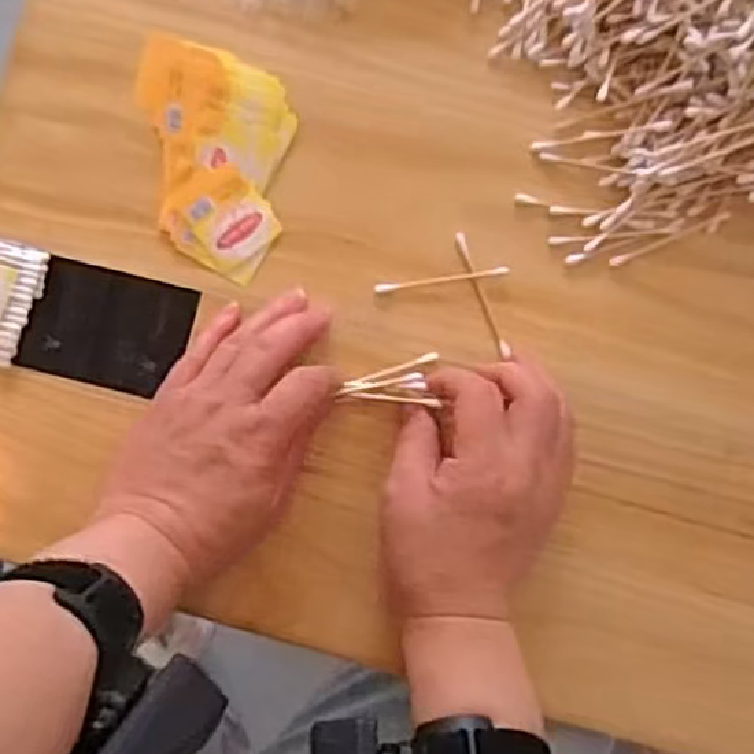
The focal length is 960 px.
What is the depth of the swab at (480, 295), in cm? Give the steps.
Endpoints: (460, 230), (511, 355)
True span ≈ 7.3 cm
Span in pixels = √((511 − 460)² + (355 − 230)²) = 135 px
Distance = focal length × true span / span in pixels = 960 × 7.3 / 135 = 51.9 cm
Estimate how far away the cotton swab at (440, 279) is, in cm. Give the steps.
Endpoints: (373, 291), (509, 271)
True span ≈ 7.5 cm
Span in pixels = √((509 − 373)² + (291 − 271)²) = 137 px
Distance = focal length × true span / span in pixels = 960 × 7.5 / 137 = 52.6 cm
